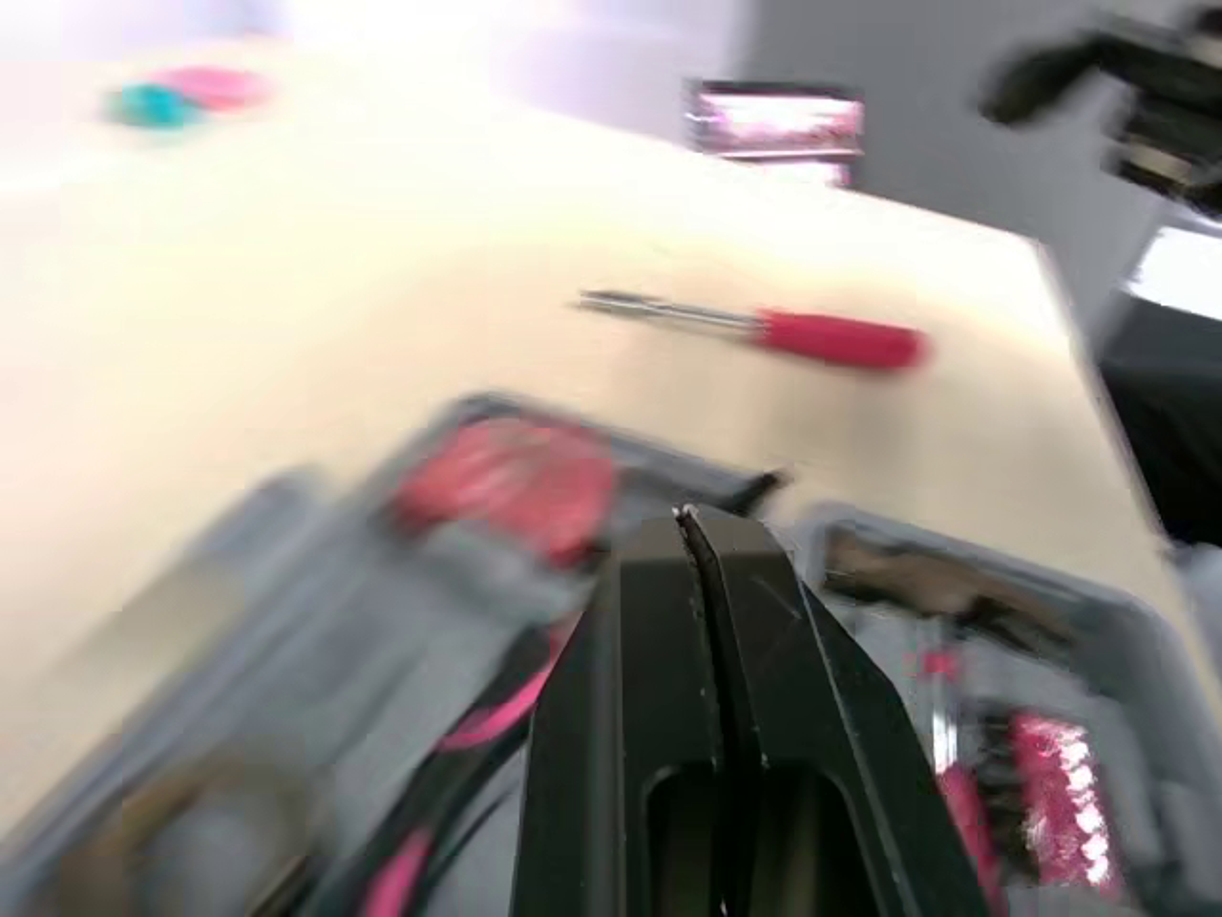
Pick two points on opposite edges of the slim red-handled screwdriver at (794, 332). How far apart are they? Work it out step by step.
Real size ≈ 17.1 cm
Edge pixels: (581, 299), (922, 353)
Size in the image = √((922 - 581)² + (353 - 299)²) = 345 px
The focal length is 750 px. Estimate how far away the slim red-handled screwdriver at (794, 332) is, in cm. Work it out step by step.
Depth = focal length · real size / size in the image = 750 · 17.1 / 345 = 37.2 cm
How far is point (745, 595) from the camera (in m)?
0.071
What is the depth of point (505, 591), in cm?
20.5
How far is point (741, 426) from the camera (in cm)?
31.3
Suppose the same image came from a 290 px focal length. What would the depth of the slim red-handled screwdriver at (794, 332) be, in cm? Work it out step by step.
Depth = focal length · real size / size in the image = 290 · 17.1 / 345 = 14.4 cm
